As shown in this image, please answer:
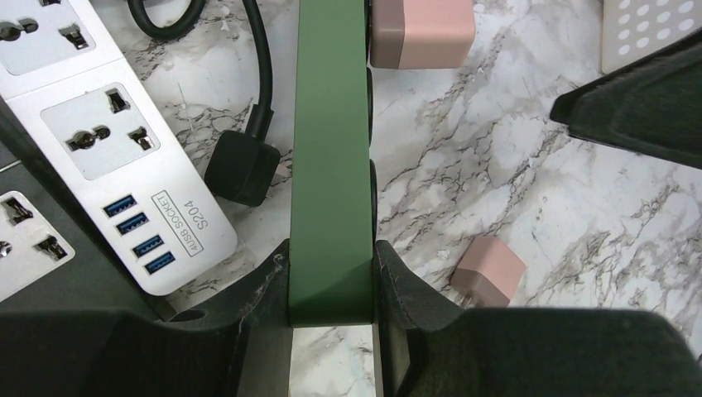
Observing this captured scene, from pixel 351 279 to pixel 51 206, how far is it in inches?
4.97

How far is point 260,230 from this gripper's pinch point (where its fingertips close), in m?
0.083

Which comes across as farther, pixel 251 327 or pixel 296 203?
pixel 296 203

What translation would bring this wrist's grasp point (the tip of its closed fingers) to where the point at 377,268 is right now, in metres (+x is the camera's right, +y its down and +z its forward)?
(0.015, 0.003, -0.032)

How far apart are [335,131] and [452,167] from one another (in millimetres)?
166

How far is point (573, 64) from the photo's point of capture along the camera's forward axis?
34.0 centimetres

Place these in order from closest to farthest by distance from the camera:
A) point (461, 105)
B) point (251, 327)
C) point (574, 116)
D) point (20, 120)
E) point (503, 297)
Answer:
1. point (251, 327)
2. point (574, 116)
3. point (20, 120)
4. point (503, 297)
5. point (461, 105)

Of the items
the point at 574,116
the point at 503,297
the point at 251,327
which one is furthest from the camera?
the point at 503,297

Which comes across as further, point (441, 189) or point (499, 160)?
point (499, 160)

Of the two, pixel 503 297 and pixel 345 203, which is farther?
pixel 503 297

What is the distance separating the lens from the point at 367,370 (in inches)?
9.59

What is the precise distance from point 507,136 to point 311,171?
23.1 centimetres

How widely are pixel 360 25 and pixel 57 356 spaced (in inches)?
5.78

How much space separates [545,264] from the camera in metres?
0.319

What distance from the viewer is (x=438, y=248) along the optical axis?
10.64 inches

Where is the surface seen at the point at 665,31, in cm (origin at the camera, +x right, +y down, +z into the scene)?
(26.5, -14.6, 30.2)

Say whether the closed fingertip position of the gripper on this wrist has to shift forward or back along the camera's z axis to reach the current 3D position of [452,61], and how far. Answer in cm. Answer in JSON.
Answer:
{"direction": "forward", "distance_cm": 2.0}

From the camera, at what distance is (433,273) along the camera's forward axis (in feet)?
0.879

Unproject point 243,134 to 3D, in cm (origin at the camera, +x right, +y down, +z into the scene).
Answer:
(-5.7, -3.5, 18.5)

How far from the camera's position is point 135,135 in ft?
0.533

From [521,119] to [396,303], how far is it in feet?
0.919

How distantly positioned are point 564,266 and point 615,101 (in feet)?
0.858

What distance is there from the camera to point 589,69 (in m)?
0.350

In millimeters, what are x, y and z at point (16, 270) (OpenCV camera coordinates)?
(-133, 26, 140)

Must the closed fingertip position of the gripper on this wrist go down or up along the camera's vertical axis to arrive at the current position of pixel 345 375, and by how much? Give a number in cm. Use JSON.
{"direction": "down", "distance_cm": 9.6}

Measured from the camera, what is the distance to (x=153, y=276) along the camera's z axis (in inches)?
6.49

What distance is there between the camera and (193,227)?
171 mm
